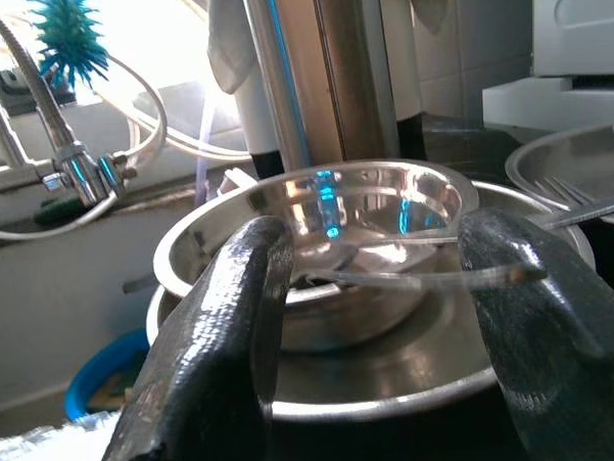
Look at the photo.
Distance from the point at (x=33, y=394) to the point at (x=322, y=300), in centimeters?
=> 60.4 centimeters
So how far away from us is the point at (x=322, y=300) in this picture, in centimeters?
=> 15.0 centimeters
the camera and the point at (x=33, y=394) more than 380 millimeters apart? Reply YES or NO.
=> YES
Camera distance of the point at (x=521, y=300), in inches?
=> 2.7 inches
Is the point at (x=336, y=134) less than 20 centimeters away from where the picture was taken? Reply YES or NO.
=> NO
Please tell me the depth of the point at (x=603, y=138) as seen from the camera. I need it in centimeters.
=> 27.1 centimeters
